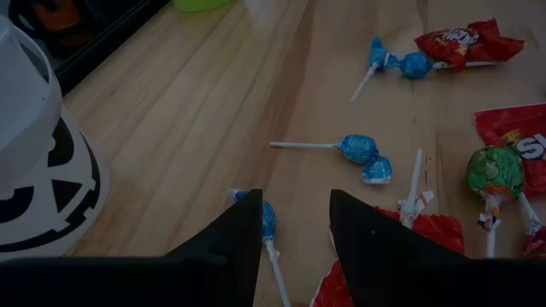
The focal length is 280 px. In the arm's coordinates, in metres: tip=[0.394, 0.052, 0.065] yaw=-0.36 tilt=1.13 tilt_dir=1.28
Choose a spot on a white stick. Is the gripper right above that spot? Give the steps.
White stick: pixel (274, 258)
Going straight down, the gripper lands at: (309, 268)
Error right in the picture: about -0.020 m
Error up in the picture: about 0.007 m
Picture right, in the arm's axes = (cos(yaw), sin(yaw)) = (cos(-0.36), sin(-0.36)) = (0.936, -0.352)
Picture up, in the arm's axes = (-sin(yaw), cos(yaw)) = (0.352, 0.936)
Move = error right * picture right + error up * picture up = -0.020 * (0.936, -0.352) + 0.007 * (0.352, 0.936) = (-0.016, 0.014) m
New position = tip + move = (0.394, 0.052) + (-0.016, 0.014) = (0.378, 0.066) m
Distance to move = sqrt((-0.016)^2 + 0.014^2) = 0.021 m
Lined up (within 0.02 m)? 0.021 >= 0.02, so no
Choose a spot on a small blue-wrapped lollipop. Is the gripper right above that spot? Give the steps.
Small blue-wrapped lollipop: pixel (357, 147)
Going straight down, the gripper lands at: (309, 268)
Error right in the picture: about 0.039 m
Error up in the picture: about 0.070 m
Picture right, in the arm's axes = (cos(yaw), sin(yaw)) = (cos(-0.36), sin(-0.36)) = (0.936, -0.352)
Picture up, in the arm's axes = (-sin(yaw), cos(yaw)) = (0.352, 0.936)
Move = error right * picture right + error up * picture up = 0.039 * (0.936, -0.352) + 0.070 * (0.352, 0.936) = (0.061, 0.052) m
New position = tip + move = (0.394, 0.052) + (0.061, 0.052) = (0.455, 0.104) m
Distance to move = sqrt(0.061^2 + 0.052^2) = 0.080 m
Lined up (within 0.02 m)? 0.080 >= 0.02, so no
